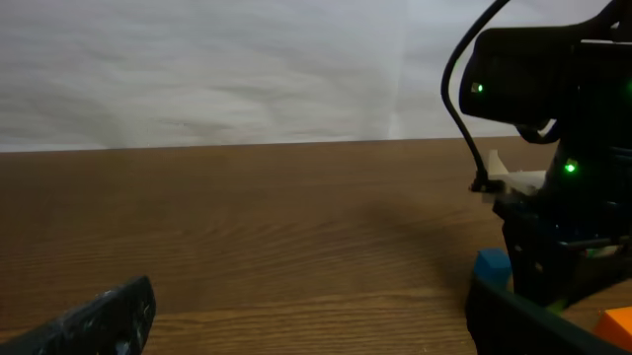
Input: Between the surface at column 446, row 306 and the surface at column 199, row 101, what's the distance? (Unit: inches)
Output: 19.8 in.
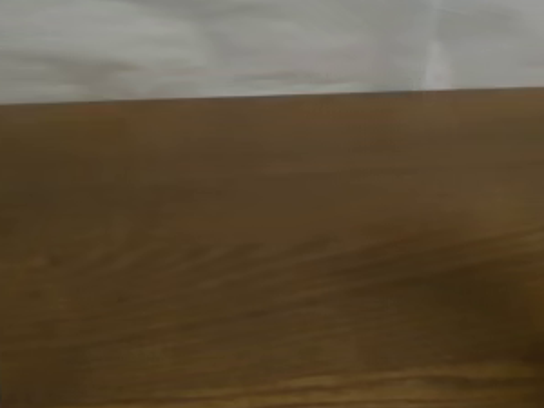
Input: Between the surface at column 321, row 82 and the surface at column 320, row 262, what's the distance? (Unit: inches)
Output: 11.7 in.
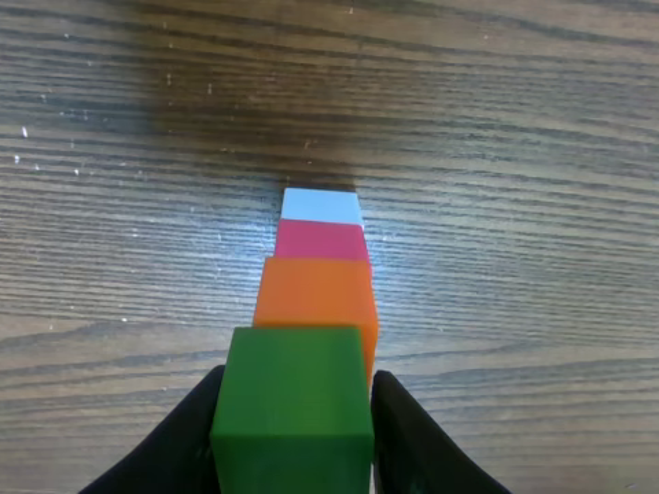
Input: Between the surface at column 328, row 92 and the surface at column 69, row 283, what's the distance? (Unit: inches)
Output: 4.9 in.
